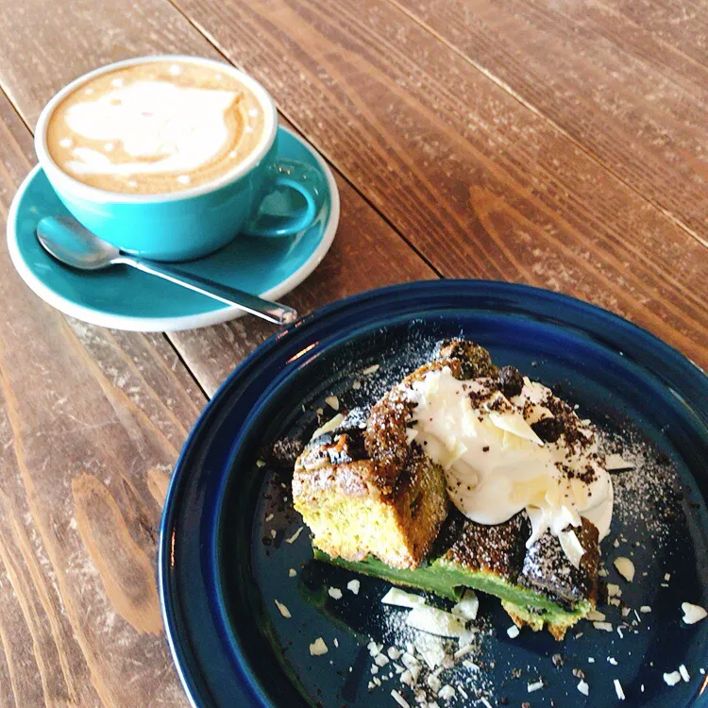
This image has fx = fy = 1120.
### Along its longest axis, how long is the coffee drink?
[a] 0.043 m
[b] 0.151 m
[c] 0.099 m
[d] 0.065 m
c

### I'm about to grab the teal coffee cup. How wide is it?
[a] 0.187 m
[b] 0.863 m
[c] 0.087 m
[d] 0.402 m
c

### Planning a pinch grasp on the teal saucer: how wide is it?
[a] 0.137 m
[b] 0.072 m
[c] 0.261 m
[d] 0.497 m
a

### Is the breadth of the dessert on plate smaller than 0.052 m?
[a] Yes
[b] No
b

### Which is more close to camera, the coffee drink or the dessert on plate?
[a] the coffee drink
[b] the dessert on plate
b

